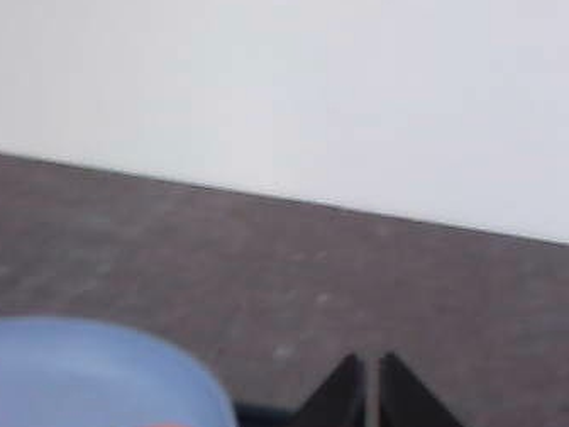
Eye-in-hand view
Question: How far is pixel (204, 94) from where the picture was taken?
Answer: Approximately 75.1 cm.

Question: Find the distance between pixel (256, 338) and the camera.
Answer: Depth: 53.3 cm.

Question: Camera distance of pixel (2, 92)?
Answer: The camera is 78.8 cm from pixel (2, 92).

Question: What's the range from the camera to pixel (4, 77)?
Answer: Pixel (4, 77) sits about 78.1 cm away.

Question: Pixel (266, 219) and pixel (85, 270): which is further from the camera?
Answer: Pixel (266, 219) is deeper.

Question: Along the viewing direction, how far away is pixel (119, 105)?
Answer: It's 77.2 cm away.

Question: Next, the distance between pixel (256, 338) and pixel (266, 219).
Answer: Somewhere around 20.8 cm.

Question: I want to know how far pixel (119, 105) is from pixel (204, 94).
Answer: I get 8.6 cm.

